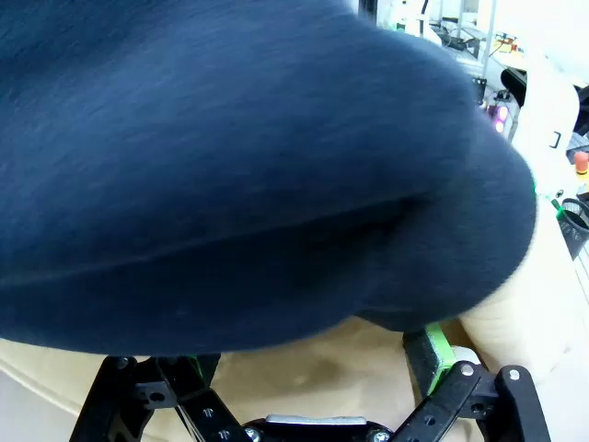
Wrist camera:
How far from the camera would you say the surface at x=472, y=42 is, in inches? 56.8 in or so.
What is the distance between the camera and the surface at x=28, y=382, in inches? Close to 8.4 in.
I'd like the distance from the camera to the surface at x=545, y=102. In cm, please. It's about 42.9 cm away.
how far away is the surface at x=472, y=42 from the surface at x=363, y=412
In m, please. Around 1.899 m.
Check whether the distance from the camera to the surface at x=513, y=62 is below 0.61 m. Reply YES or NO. NO.
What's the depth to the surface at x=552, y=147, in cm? Maybe 45.8 cm.
